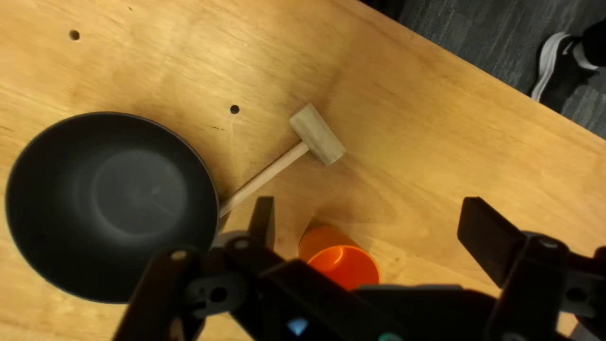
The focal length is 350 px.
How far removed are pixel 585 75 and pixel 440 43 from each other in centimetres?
50.4

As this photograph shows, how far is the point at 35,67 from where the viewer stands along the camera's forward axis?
329 millimetres

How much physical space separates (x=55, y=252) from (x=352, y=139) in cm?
30.7

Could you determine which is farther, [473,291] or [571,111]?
[571,111]

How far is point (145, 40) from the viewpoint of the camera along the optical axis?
336mm

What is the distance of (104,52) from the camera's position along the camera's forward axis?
334 mm

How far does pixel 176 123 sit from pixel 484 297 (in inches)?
12.90

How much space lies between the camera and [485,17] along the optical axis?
106.2cm

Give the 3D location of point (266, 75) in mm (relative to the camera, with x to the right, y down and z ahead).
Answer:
(-39, -99, 356)

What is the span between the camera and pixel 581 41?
1.053m

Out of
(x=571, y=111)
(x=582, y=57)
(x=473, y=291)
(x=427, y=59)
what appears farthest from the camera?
(x=571, y=111)

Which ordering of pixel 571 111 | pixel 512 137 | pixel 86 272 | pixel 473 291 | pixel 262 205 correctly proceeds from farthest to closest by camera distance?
1. pixel 571 111
2. pixel 512 137
3. pixel 86 272
4. pixel 262 205
5. pixel 473 291

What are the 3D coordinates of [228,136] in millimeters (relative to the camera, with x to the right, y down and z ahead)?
(-79, -37, 364)

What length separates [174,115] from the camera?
1.157 feet

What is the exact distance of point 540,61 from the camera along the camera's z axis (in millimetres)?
1102

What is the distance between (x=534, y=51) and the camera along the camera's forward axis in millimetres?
1102

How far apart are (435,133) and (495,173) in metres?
0.092

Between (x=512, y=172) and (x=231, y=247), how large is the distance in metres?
0.405

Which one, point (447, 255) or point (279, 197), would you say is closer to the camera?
point (279, 197)

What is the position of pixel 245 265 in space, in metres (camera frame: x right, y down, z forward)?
(-0.018, 0.028, 0.104)

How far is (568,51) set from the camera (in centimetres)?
108.8

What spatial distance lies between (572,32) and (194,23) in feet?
4.126

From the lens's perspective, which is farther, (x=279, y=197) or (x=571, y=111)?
(x=571, y=111)
